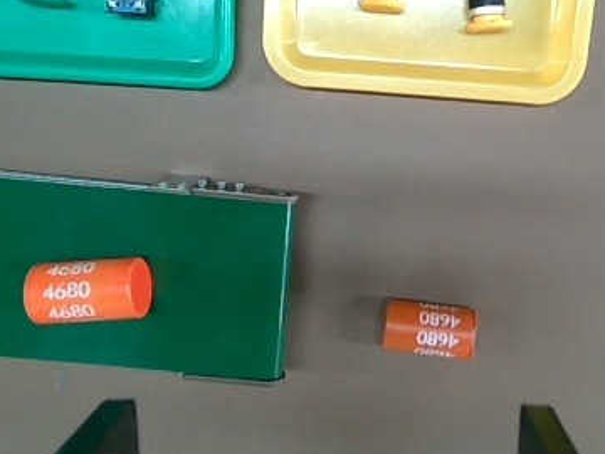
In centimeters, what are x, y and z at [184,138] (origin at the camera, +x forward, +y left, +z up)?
(57.8, 10.2, 7.8)

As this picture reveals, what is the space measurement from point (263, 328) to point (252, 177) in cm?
13.2

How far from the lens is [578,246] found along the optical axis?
0.562 m

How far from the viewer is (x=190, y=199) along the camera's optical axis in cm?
52.2

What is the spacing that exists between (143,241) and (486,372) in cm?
32.8

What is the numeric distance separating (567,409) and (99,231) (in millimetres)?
447

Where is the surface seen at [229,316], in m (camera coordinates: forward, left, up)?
(0.544, 0.058, -0.072)

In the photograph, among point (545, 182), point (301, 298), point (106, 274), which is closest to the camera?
point (106, 274)

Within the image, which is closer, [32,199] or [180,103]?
[32,199]

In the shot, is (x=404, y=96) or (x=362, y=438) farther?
(x=362, y=438)

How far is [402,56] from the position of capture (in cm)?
54.2

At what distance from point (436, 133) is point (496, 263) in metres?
0.130

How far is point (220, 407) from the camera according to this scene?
63.6 cm

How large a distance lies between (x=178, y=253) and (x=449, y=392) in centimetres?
28.1

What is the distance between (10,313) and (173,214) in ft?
0.522

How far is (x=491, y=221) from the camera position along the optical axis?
0.566 m

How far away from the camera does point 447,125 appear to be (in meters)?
0.550

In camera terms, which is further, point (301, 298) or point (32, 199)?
point (301, 298)

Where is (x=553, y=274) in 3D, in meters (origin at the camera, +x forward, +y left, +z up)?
(0.571, -0.227, -0.044)

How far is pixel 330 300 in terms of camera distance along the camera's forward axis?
599 mm

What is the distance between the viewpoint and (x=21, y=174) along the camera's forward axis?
1.972ft

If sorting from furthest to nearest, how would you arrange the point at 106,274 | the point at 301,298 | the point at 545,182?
the point at 301,298 > the point at 545,182 > the point at 106,274

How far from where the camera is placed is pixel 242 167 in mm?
579
